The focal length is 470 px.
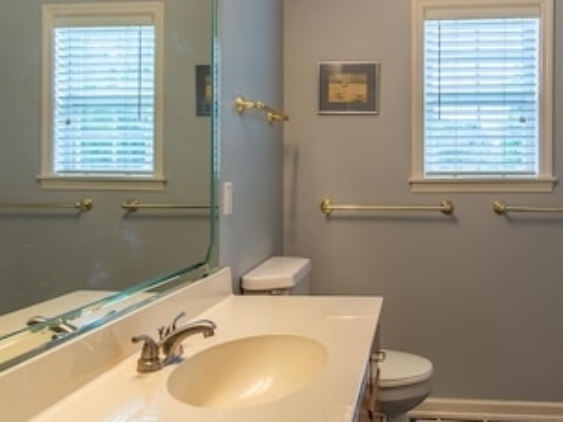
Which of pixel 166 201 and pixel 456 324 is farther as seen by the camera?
pixel 456 324

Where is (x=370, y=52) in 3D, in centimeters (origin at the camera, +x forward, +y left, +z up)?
(221, -45, 77)

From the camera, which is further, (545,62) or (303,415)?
(545,62)

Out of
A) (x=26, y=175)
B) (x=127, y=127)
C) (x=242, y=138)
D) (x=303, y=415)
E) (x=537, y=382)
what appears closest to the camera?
(x=303, y=415)

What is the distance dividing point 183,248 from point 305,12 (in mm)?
1439

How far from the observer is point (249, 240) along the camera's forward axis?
6.22ft

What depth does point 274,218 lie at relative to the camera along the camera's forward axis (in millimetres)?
2216

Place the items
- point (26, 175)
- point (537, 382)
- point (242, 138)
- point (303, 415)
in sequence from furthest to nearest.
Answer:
1. point (537, 382)
2. point (242, 138)
3. point (26, 175)
4. point (303, 415)

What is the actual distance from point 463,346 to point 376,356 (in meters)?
1.08

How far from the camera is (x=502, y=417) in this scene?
2.15 meters

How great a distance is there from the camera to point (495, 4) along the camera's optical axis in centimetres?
205

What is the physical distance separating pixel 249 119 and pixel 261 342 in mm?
929

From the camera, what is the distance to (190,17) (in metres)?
1.41

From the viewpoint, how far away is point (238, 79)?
1.73m

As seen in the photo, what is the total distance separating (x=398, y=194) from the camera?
223 cm

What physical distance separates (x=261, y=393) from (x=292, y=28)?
1748 mm

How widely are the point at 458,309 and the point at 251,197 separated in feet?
3.71

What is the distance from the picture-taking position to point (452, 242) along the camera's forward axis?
2172mm

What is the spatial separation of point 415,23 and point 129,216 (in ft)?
5.38

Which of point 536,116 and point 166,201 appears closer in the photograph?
point 166,201

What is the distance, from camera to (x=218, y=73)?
1548 mm

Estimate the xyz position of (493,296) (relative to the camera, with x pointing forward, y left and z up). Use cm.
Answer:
(214, -102, -41)

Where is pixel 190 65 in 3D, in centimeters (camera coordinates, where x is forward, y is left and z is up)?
(142, 25, 43)
